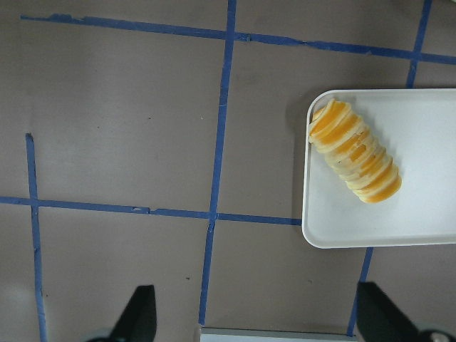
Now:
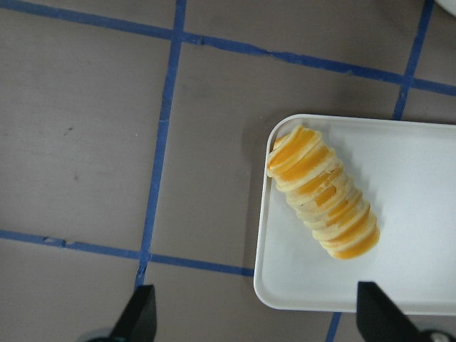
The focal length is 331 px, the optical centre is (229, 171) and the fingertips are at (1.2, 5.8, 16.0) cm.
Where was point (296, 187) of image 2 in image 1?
[334, 147]
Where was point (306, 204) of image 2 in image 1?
[342, 161]
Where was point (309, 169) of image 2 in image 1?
[344, 133]
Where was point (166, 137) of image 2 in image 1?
[225, 118]
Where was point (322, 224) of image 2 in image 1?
[356, 175]
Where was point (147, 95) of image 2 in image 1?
[208, 85]
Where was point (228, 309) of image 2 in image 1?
[281, 253]
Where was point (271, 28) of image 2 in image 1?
[304, 23]
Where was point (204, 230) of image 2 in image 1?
[259, 191]
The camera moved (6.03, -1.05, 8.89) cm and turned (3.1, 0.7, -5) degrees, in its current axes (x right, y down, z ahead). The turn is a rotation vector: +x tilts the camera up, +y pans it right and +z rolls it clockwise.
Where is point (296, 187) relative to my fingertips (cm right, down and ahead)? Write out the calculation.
Same point in image 1: (334, 147)
Lens distortion: small
With the camera's turn undone = (334, 147) rotated by (-3.1, -0.7, 5) degrees = (330, 174)
Disparity in x = 330 − 296 = 34 px
Pixels from centre = 330 − 229 = 101 px
Depth = (focal length × move right − pixels from centre × move ahead) / disparity = (331 × 6.03 − 101 × 8.89) / 34 = (1995.93 − 897.89) / 34 = 1098.04 / 34 = 32.3 cm
Right of the camera = (x − centre x) × depth / focal length = (296 − 229) × 32.3 / 331 = 6.5 cm
Down from the camera = (y − centre y) × depth / focal length = (187 − 171) × 32.3 / 331 = 1.6 cm
Offset = (right, down, depth) − fingertips = (6.5, 1.6, 32.3) − (1.2, 5.8, 16.0) = (5.3, -4.2, 16.3) cm
Is that point where the fingertips would close? no
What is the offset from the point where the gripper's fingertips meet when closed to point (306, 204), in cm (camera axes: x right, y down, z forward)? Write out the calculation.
Same point in image 1: (342, 161)
Lens distortion: small
With the camera's turn undone = (342, 161) rotated by (-3.1, -0.7, 5) degrees = (337, 189)
Disparity in x = 337 − 306 = 31 px
Pixels from centre = 337 − 229 = 108 px
Depth = (focal length × move right − pixels from centre × move ahead) / disparity = (331 × 6.03 − 108 × 8.89) / 31 = (1995.93 − 960.12) / 31 = 1035.81 / 31 = 33.4 cm
Right of the camera = (x − centre x) × depth / focal length = (306 − 229) × 33.4 / 331 = 7.8 cm
Down from the camera = (y − centre y) × depth / focal length = (204 − 171) × 33.4 / 331 = 3.3 cm
Offset = (right, down, depth) − fingertips = (7.8, 3.3, 33.4) − (1.2, 5.8, 16.0) = (6.6, -2.5, 17.4) cm
Is that point where the fingertips would close? no
